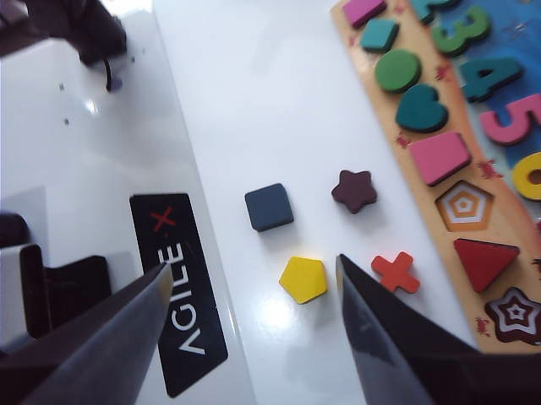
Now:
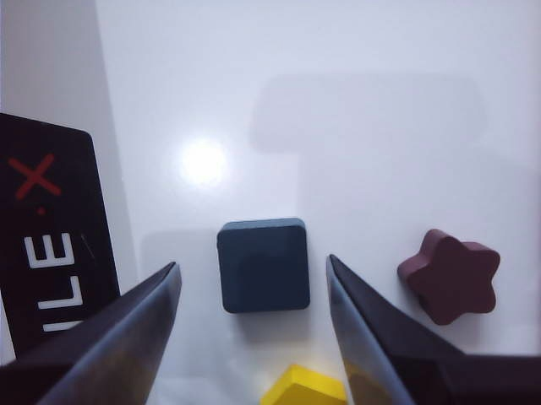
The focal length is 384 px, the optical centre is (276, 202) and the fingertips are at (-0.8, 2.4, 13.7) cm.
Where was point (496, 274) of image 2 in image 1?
[371, 181]
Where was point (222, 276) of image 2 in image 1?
[249, 213]
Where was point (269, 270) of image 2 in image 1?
[269, 203]
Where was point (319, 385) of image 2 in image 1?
[306, 259]
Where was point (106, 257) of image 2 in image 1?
[199, 252]
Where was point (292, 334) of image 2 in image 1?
[289, 242]
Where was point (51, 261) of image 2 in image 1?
[171, 260]
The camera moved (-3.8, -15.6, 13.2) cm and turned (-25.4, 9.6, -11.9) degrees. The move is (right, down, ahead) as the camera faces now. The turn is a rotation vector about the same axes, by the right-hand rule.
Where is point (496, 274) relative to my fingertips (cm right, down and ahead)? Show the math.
In image 1: (371, 181)
Lens distortion: small
With the camera's turn undone = (371, 181) rotated by (25.4, -9.6, 11.9) degrees = (333, 14)
Shift in y = 14 - 274 = -260 px
Pixels from centre = 14 - 202 = -188 px
Depth = (focal length * move down - pixels from centre * move ahead) / shift = (384 * (-15.6) - (-188) * 13.2) / (-260) = (-5990.4 - (-2481.6)) / (-260) = -3508.8 / (-260) = 13.5 cm
Right of the camera = (x - centre x) * depth / focal length = (496 - 276) * 13.5 / 384 = 7.7 cm
Down from the camera = (y - centre y) * depth / focal length = (274 - 202) * 13.5 / 384 = 2.5 cm
From the fingertips = (right, down, depth) - fingertips = (7.7, 2.5, 13.5) - (-0.8, 2.4, 13.7) = (8.5, 0.1, -0.2) cm
Between the fingers? no
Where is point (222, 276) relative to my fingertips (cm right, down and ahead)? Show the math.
In image 1: (249, 213)
Lens distortion: small
With the camera's turn undone = (249, 213) rotated by (25.4, -9.6, 11.9) degrees = (194, 17)
Shift in y = 17 - 276 = -259 px
Pixels from centre = 17 - 202 = -185 px
Depth = (focal length * move down - pixels from centre * move ahead) / shift = (384 * (-15.6) - (-185) * 13.2) / (-259) = (-5990.4 - (-2442)) / (-259) = -3548.4 / (-259) = 13.7 cm
Right of the camera = (x - centre x) * depth / focal length = (222 - 276) * 13.7 / 384 = -1.9 cm
Down from the camera = (y - centre y) * depth / focal length = (276 - 202) * 13.7 / 384 = 2.6 cm
From the fingertips = (right, down, depth) - fingertips = (-1.9, 2.6, 13.7) - (-0.8, 2.4, 13.7) = (-1.1, 0.2, 0.0) cm
Between the fingers? yes
